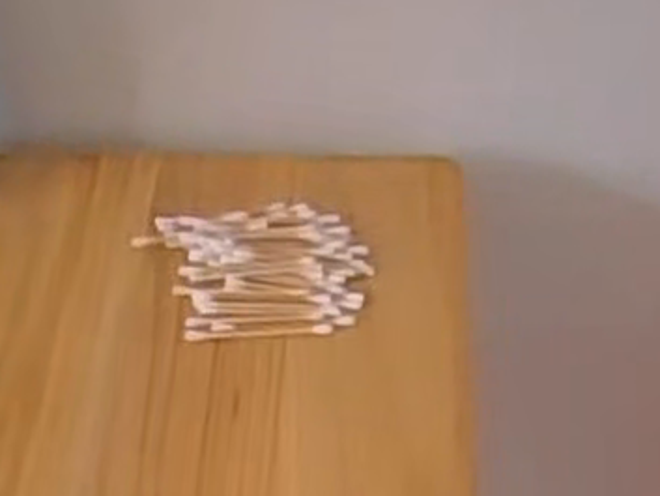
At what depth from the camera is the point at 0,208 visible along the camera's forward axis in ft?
2.411

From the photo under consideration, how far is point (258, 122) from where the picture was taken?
2.820 feet

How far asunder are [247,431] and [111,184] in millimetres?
198

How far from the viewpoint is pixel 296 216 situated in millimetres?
715

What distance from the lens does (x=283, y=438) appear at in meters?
0.622

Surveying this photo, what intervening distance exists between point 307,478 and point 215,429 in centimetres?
5.6

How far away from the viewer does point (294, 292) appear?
0.679 meters

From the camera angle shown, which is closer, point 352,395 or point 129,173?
point 352,395

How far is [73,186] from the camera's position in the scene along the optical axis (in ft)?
2.458

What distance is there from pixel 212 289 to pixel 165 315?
0.090 ft

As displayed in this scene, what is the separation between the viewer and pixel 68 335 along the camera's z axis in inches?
27.66

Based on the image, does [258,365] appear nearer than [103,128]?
Yes

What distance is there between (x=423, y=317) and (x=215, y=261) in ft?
0.372

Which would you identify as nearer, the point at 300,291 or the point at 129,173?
the point at 300,291

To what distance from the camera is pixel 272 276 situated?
26.96 inches

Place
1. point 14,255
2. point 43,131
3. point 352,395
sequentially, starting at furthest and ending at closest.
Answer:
point 43,131 → point 14,255 → point 352,395

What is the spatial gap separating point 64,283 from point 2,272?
0.117 ft

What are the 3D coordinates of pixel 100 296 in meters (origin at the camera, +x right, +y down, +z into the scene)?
(-0.121, 0.025, 0.705)

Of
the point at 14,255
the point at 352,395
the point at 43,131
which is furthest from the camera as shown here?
the point at 43,131

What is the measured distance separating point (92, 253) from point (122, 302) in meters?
0.034

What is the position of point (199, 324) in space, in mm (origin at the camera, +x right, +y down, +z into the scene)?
(-66, 38, 669)

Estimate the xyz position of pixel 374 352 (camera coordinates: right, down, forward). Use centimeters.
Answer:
(2.3, 5.2, 65.7)

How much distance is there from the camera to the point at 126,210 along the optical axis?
75.6cm
